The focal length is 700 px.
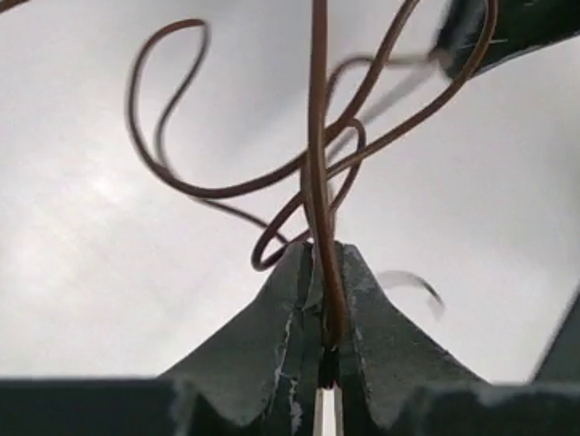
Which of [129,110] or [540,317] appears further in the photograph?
[540,317]

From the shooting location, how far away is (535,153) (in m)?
0.56

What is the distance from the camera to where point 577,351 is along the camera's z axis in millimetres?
573

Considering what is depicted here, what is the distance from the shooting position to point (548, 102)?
572 millimetres

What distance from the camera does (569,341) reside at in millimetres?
567

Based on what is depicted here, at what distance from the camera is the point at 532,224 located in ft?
1.81

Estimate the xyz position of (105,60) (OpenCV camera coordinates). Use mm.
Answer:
(-101, -87, 388)

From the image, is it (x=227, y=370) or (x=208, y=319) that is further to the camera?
(x=208, y=319)

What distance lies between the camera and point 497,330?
52.6 centimetres

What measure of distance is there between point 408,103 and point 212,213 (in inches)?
6.75

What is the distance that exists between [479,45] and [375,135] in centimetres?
19.3

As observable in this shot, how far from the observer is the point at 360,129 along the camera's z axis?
1.492 ft

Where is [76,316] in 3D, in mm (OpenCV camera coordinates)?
(-110, 50, 375)

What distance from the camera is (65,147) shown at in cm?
37.6

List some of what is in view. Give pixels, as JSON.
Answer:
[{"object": "cables", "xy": [318, 103]}]

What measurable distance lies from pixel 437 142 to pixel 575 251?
174 millimetres

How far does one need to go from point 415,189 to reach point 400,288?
7.1cm
